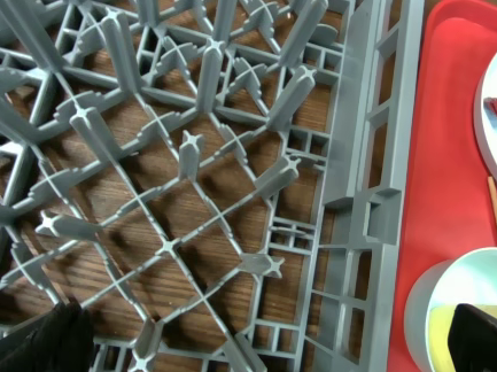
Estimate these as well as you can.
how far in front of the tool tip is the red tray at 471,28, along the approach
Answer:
It's 0.316 m.
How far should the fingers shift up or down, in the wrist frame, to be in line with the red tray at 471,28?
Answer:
It's 0.057 m up.
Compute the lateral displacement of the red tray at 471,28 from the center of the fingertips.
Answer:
0.190 m right, more or less.
